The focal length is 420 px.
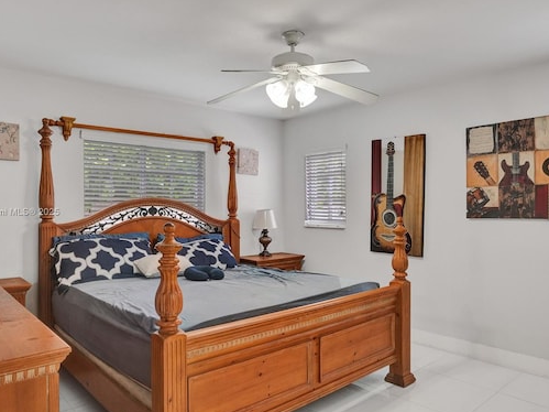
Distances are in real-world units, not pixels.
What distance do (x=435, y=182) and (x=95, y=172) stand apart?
3273mm

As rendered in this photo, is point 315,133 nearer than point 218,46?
No

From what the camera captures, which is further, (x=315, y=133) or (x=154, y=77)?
(x=315, y=133)

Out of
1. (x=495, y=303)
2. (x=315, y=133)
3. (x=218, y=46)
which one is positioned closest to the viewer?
(x=218, y=46)

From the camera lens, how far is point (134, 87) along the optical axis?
4120 millimetres

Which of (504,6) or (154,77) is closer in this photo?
(504,6)

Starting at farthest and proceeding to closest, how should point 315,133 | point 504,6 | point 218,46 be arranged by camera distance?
point 315,133 → point 218,46 → point 504,6

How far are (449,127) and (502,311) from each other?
1.71m

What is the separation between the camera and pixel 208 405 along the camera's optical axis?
6.85ft

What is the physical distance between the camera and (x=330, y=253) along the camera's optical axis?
16.5 ft

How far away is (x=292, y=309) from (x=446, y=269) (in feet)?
6.82

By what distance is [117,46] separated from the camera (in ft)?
10.1

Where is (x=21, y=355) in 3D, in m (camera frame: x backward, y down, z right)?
(-1.33, 0.48, -0.81)

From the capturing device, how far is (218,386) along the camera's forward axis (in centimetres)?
213

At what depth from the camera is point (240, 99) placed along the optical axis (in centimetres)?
448

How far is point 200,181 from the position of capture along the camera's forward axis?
189 inches

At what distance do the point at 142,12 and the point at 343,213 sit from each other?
312cm

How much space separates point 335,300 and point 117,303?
1380mm

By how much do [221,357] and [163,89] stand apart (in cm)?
292

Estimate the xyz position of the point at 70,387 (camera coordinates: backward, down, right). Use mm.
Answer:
(-3096, 1349, -1517)

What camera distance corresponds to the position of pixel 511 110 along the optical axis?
358cm

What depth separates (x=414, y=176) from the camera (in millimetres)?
4218

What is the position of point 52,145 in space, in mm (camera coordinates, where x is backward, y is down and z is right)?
(-3760, -537, -1994)
